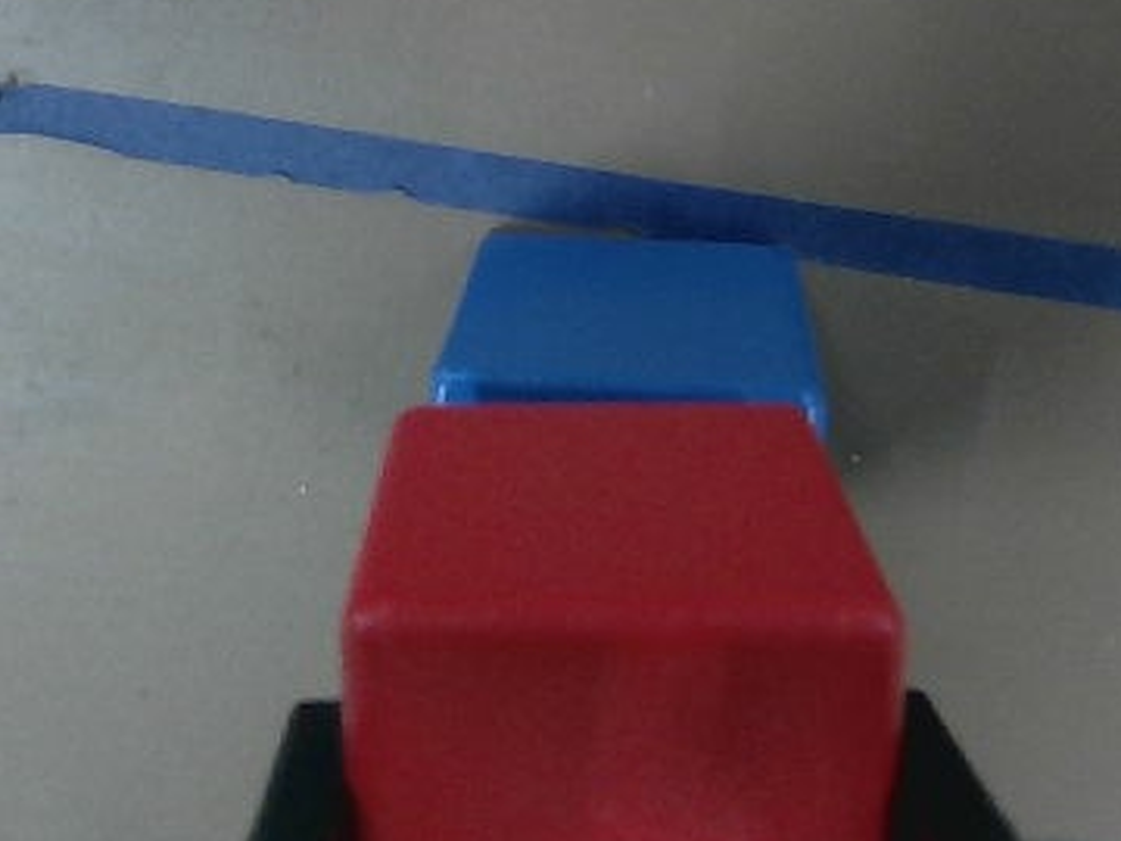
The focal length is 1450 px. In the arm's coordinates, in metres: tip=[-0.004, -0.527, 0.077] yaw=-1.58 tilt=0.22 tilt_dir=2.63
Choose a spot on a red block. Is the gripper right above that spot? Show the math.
Red block: pixel (627, 618)
Where the gripper would land: (604, 773)
Offset right in the image: about 0.003 m
Offset up in the image: about 0.032 m
Image right, in the arm's axes = (cos(yaw), sin(yaw)) = (cos(-1.58), sin(-1.58)) = (-0.009, -1.000)
Image up, in the arm's axes = (-sin(yaw), cos(yaw)) = (1.000, -0.009)
Move = offset right * image right + offset up * image up = 0.003 * (-0.009, -1.000) + 0.032 * (1.000, -0.009) = (0.032, -0.003) m
New position = tip + move = (-0.004, -0.527) + (0.032, -0.003) = (0.028, -0.530) m
Distance to move = sqrt(0.032^2 + (-0.003)^2) = 0.032 m
Lined up (within 0.02 m)? 0.032 >= 0.02, so no
